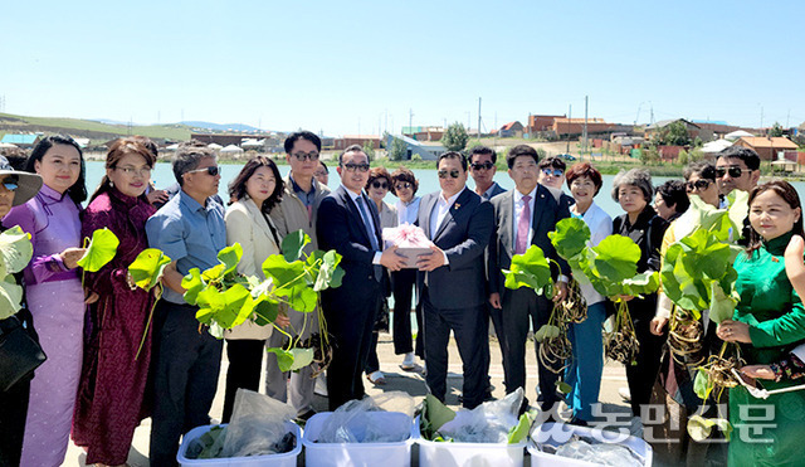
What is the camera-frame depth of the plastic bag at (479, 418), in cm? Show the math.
Edges: (438, 432), (522, 402)
True size parallel to the image plane ≈ 41.4 cm
Apparent size = √((522 - 438)² + (432 - 402)²) = 89 px
Focal length ≈ 550 px
Distance from the camera = focal length · true size / apparent size = 550 · 41.4 / 89 = 255.8 cm
